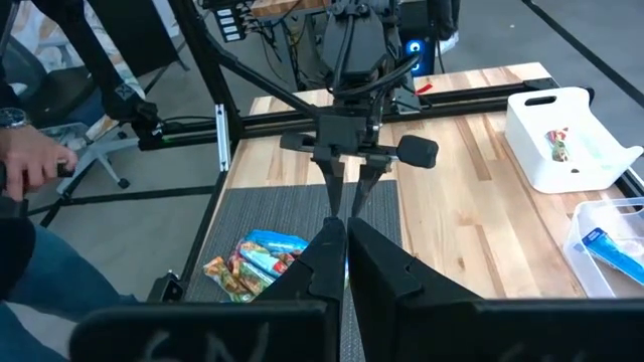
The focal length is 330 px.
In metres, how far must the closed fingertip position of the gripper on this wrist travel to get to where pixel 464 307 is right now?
0.069

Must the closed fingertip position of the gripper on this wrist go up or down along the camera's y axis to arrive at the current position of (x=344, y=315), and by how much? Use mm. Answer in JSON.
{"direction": "down", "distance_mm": 179}

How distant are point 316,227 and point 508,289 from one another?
1.018 feet

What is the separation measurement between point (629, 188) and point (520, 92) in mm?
308

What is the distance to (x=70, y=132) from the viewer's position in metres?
1.912

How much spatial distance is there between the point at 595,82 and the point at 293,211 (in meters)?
2.353

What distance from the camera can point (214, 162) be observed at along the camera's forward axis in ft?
7.097

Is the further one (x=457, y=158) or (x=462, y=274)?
(x=457, y=158)

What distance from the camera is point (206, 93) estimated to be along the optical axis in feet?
9.275

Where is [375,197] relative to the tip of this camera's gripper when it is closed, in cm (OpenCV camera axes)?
(9.4, 1.6, 50.7)

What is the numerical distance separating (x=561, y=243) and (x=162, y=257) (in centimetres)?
168.6

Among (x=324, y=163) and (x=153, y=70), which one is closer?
(x=324, y=163)

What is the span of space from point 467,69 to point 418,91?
187.0 centimetres

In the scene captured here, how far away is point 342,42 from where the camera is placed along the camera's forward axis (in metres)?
0.316

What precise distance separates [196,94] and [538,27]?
291.0 cm

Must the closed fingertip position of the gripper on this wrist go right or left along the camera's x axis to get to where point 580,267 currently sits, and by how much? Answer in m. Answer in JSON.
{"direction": "right", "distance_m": 0.342}

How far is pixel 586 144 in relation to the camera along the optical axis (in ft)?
1.912

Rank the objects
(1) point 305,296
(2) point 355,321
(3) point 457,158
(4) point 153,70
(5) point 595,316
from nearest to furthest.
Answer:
1. (5) point 595,316
2. (1) point 305,296
3. (2) point 355,321
4. (3) point 457,158
5. (4) point 153,70

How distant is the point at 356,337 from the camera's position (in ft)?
1.474

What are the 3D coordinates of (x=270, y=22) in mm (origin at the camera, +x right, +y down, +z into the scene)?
(-250, -787, 1644)

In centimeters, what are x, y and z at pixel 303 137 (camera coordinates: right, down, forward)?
(-2.0, -5.2, 40.6)

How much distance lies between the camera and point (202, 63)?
0.674 meters

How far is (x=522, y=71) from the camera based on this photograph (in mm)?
803

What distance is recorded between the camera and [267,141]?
2.637 feet

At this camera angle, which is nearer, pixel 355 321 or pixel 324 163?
pixel 324 163

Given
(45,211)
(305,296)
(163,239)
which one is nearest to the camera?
(305,296)

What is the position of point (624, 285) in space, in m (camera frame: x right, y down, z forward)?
(0.404, 0.141, 0.431)
